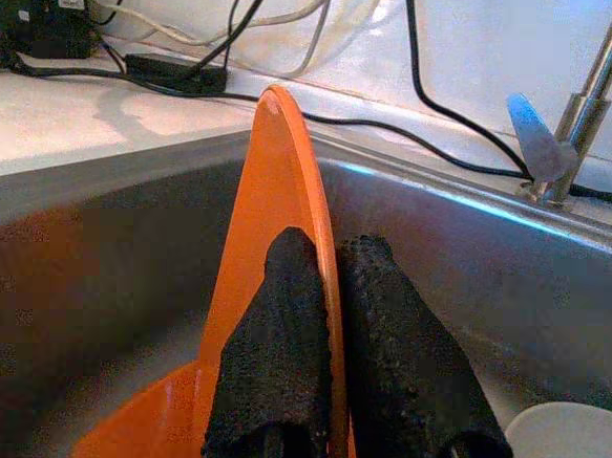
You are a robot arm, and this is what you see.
the point at (x=12, y=80) camera distance (inches): 18
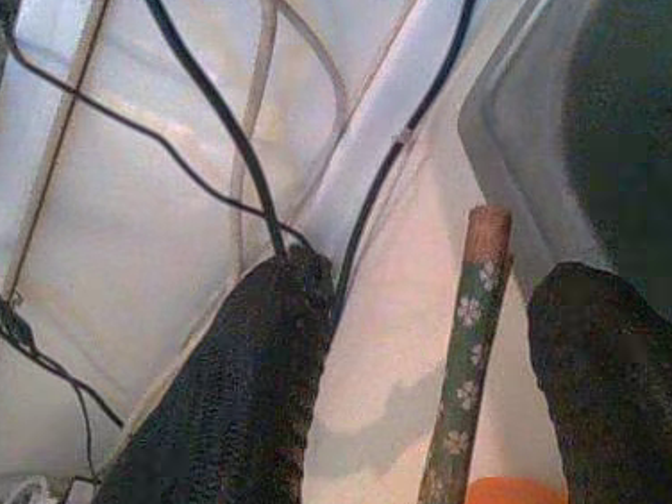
the flower-patterned chopstick @ (x=451, y=426) camera distance (inches): 4
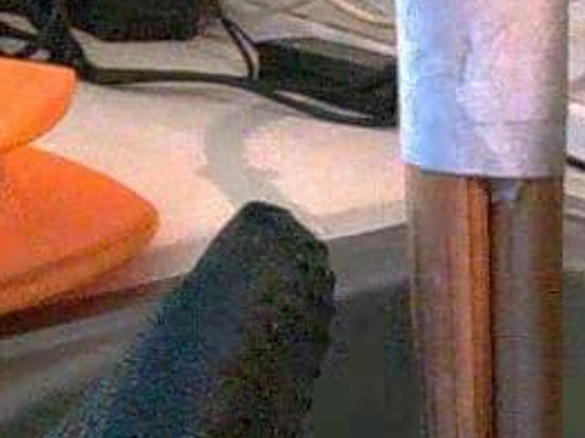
the point at (x=90, y=350) camera distance (inches): 12
